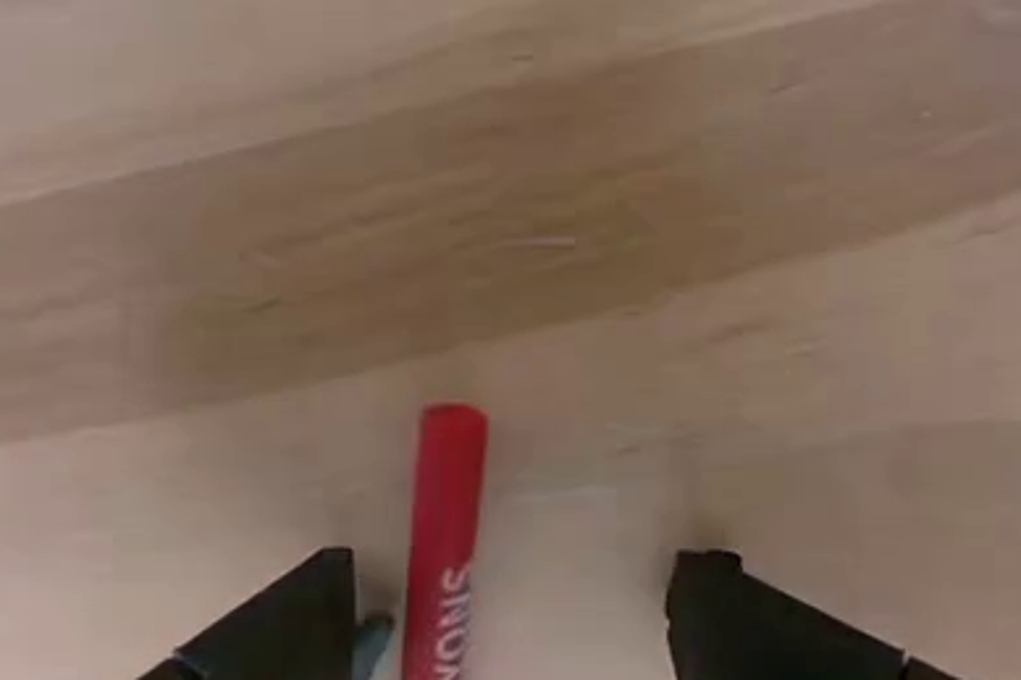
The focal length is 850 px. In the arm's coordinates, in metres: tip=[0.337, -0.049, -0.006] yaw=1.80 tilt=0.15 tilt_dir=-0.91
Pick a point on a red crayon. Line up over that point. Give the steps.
Red crayon: pixel (442, 641)
Going straight down, the gripper lands at: (523, 581)
Offset right in the image ≈ -0.010 m
Offset up in the image ≈ -0.008 m
Image right, in the arm's axes = (cos(yaw), sin(yaw)) = (cos(1.80), sin(1.80)) = (-0.227, 0.974)
Image up, in the arm's axes = (-sin(yaw), cos(yaw)) = (-0.974, -0.227)
Move = offset right × image right + offset up × image up = -0.010 × (-0.227, 0.974) + (-0.008) × (-0.974, -0.227) = (0.010, -0.008) m
Target = tip + move = (0.337, -0.049) + (0.010, -0.008) = (0.347, -0.057) m
Length of the move = √(0.010² + (-0.008)²) = 0.013 m
Already lined up (within 0.02 m)? 0.013 < 0.02, so yes
